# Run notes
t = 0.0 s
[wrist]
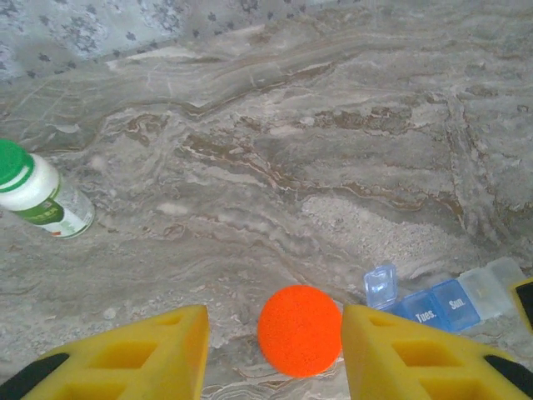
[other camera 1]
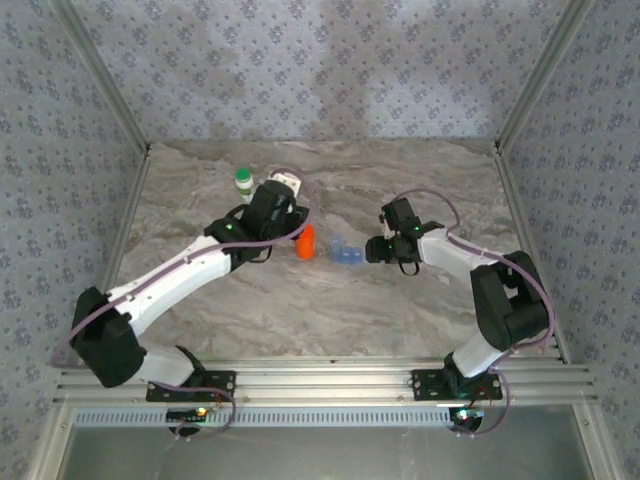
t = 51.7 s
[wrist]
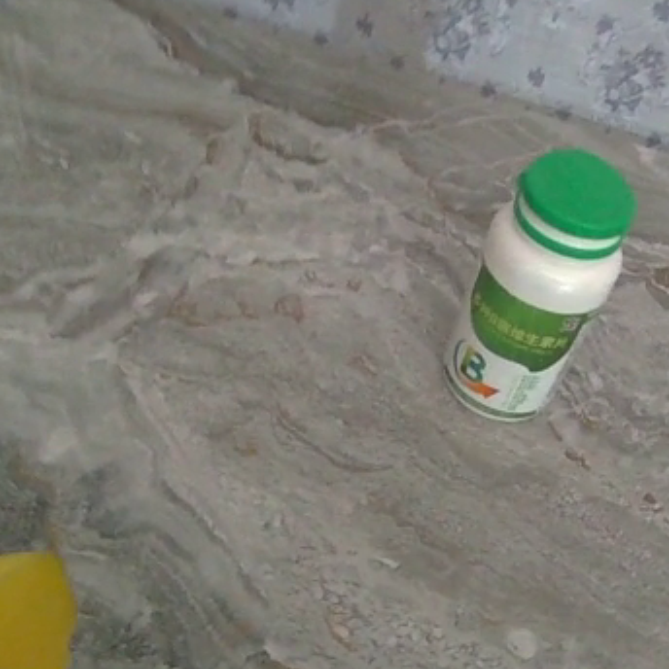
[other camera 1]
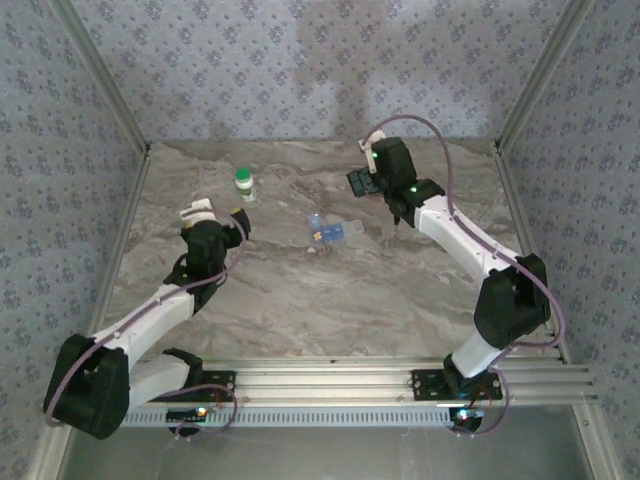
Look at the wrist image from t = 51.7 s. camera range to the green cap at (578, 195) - 25.7cm.
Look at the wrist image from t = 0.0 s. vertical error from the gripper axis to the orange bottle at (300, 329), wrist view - Down 7.6cm.
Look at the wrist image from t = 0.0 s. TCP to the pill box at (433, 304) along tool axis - 14.3cm.
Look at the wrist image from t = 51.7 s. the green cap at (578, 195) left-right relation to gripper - Right.
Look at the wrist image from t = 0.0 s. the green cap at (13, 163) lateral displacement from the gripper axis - Left 19.9cm.
